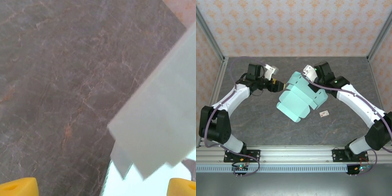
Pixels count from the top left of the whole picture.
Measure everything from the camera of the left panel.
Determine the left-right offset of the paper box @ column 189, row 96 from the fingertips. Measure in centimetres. right 4.0
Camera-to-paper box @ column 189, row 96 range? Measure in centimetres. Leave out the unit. 8.8
